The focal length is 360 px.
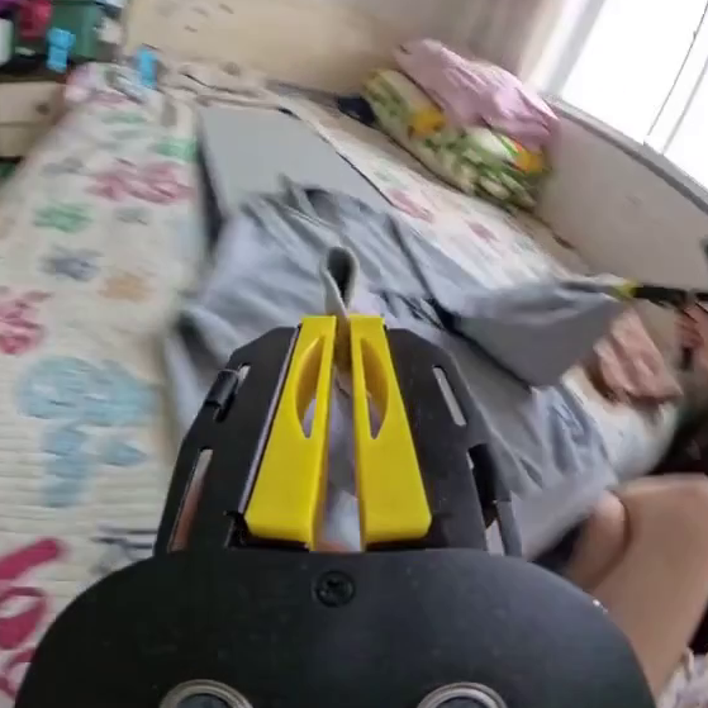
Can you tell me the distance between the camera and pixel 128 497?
32.5 centimetres

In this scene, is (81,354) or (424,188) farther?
(424,188)

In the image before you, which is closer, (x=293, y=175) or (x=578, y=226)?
(x=293, y=175)

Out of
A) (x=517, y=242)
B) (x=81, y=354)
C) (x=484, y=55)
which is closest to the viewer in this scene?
(x=81, y=354)

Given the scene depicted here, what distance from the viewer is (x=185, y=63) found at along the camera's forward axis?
1442mm

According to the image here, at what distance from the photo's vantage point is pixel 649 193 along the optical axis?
1.36 metres

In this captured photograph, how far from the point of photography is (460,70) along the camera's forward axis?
58.91 inches

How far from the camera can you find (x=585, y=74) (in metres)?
1.67

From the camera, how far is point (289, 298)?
0.58 m

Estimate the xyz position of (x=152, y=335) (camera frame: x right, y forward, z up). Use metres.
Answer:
(-0.291, 0.466, 0.022)

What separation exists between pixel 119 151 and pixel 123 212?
0.38 metres

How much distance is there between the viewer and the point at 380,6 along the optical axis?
1.83m

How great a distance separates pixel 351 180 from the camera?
1.10 metres

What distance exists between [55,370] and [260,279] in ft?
1.18

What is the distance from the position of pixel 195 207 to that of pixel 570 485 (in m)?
0.93

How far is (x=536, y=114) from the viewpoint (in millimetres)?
1561

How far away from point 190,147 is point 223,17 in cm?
167.9

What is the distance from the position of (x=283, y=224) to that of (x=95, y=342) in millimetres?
464

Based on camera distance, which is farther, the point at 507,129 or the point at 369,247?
the point at 507,129

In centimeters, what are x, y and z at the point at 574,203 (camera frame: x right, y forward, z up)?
(133.2, 176.8, 86.5)

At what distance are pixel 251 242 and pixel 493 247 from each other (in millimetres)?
951

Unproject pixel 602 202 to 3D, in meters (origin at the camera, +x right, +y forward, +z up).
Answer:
(1.429, 1.617, 0.823)

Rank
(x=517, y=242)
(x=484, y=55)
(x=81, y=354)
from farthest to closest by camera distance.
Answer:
(x=484, y=55) → (x=517, y=242) → (x=81, y=354)
